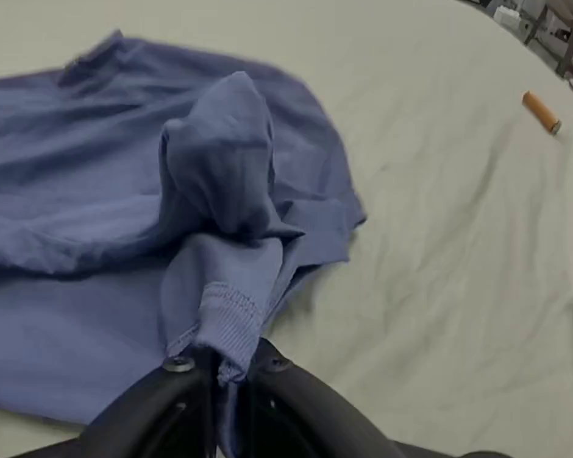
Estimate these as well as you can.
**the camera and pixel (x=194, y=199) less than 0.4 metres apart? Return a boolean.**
true

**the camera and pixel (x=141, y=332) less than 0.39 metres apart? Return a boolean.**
true

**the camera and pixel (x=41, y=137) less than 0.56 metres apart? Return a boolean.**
true

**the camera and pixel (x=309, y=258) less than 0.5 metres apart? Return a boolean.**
true

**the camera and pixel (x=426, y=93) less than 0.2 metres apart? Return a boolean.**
false

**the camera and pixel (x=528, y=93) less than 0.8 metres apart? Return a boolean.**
true

